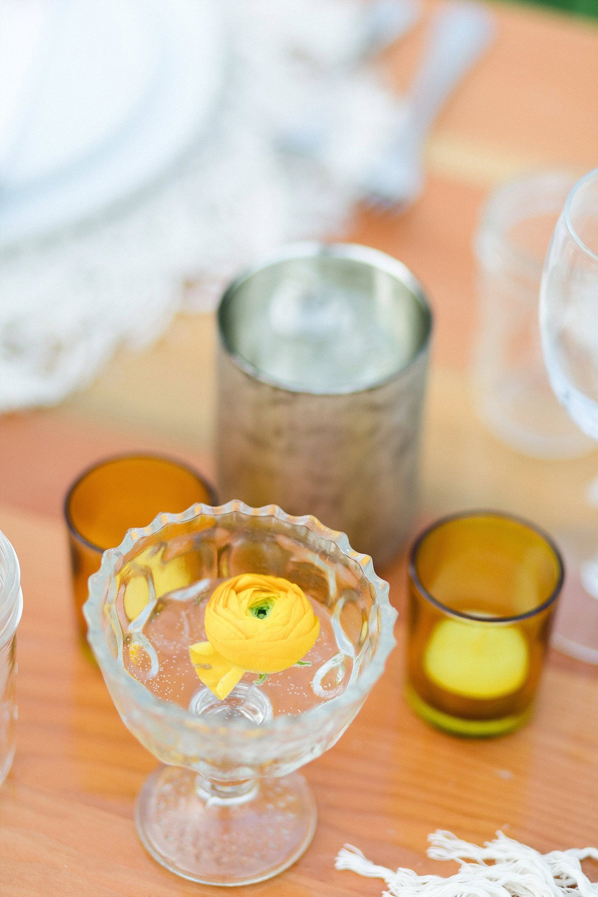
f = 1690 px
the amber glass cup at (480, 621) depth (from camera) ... 588 mm
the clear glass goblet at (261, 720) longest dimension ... 131 mm
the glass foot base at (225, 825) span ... 63 mm
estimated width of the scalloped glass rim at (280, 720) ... 100 mm
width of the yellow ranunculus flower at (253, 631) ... 43 mm
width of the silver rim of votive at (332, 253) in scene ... 86 mm
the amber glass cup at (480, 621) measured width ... 52 mm
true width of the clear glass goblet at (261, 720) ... 92 mm
